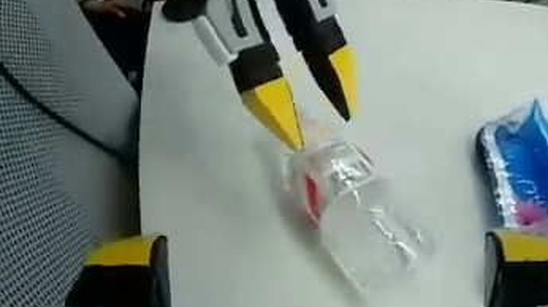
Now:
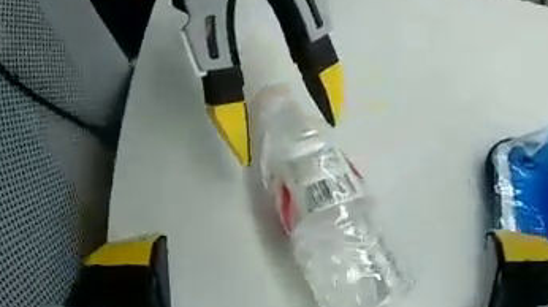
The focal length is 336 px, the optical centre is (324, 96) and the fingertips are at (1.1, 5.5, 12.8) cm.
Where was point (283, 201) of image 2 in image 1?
[309, 192]
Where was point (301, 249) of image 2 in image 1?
[328, 234]
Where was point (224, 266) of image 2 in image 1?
[259, 259]
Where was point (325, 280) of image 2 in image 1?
[353, 257]
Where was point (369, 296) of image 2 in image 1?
[394, 265]
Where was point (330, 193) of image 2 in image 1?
[346, 181]
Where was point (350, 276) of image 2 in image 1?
[376, 249]
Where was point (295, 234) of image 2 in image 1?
[322, 221]
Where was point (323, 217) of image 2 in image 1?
[345, 202]
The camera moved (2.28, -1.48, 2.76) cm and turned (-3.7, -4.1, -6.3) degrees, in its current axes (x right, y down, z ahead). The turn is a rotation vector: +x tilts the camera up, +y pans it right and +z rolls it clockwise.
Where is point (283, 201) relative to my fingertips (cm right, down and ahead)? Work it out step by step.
Match in image 1: (309, 192)
Lens distortion: small
With the camera's turn undone = (309, 192) rotated by (3.7, 4.1, 6.3) degrees = (324, 168)
Disparity in x = 324 − 283 = 41 px
Pixels from centre = 324 − 324 = 0 px
Depth = (focal length × move right − pixels from centre × move ahead) ÷ disparity = (336 × 2.28 − 0 × 2.76) ÷ 41 = (766.08 − 0) ÷ 41 = 766.08 ÷ 41 = 18.7 cm
Right of the camera ≈ -2.4 cm
Down from the camera ≈ 6.2 cm
Offset = (right, down, depth) − fingertips = (-2.4, 6.2, 18.7) − (1.1, 5.5, 12.8) = (-3.5, 0.7, 5.9) cm
Is that point where the fingertips would close? no
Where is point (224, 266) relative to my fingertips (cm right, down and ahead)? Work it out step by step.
Match in image 1: (259, 259)
Lens distortion: too large to triangulate
Estimated depth ≈ 18.8 cm
Right of the camera ≈ -6.4 cm
Down from the camera ≈ 11.0 cm
Offset = (right, down, depth) − fingertips = (-6.4, 11.0, 18.8) − (1.1, 5.5, 12.8) = (-7.5, 5.5, 6.0) cm
Is that point where the fingertips would close? no
